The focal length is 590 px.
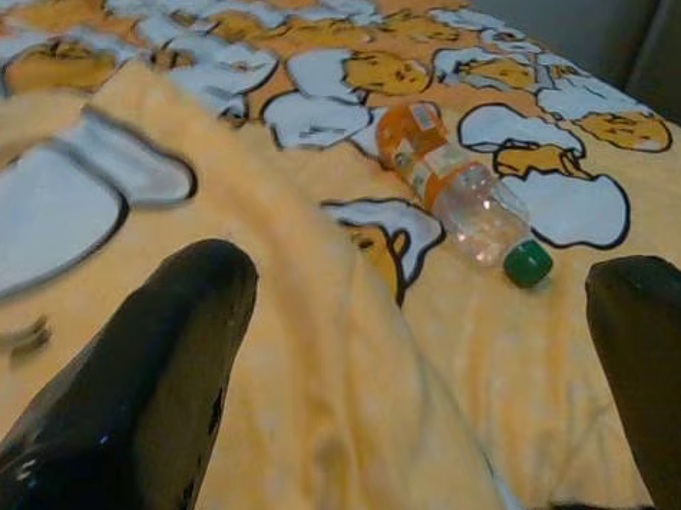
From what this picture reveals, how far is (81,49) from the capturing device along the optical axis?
0.581 meters

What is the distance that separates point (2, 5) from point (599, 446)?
2.593ft

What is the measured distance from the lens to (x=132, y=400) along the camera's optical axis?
0.062 m

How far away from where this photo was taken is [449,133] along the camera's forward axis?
0.524 metres

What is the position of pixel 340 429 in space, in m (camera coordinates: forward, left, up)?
(0.223, 0.000, -0.065)

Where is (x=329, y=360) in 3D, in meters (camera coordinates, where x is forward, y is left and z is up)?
(0.237, 0.004, -0.042)

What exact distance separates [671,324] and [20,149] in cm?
34.7

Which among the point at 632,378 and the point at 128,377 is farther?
the point at 632,378

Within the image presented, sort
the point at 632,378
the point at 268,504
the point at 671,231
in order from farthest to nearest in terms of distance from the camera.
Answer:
the point at 671,231, the point at 268,504, the point at 632,378

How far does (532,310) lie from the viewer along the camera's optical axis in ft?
1.123

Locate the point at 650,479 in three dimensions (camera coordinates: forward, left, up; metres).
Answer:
(0.084, -0.045, -0.032)

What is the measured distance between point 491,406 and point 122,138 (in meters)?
0.245

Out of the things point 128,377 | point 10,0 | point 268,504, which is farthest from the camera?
point 10,0

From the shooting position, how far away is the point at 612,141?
1.817ft

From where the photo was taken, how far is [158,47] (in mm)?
622

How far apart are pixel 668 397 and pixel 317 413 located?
6.44 inches

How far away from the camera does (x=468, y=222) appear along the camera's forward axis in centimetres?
40.2

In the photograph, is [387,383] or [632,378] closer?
[632,378]

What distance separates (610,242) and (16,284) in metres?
0.363

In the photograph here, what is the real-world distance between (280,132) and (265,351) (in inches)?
11.30

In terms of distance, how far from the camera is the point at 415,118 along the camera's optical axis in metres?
0.456

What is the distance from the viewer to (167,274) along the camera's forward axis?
87mm

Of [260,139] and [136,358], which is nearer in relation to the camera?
[136,358]
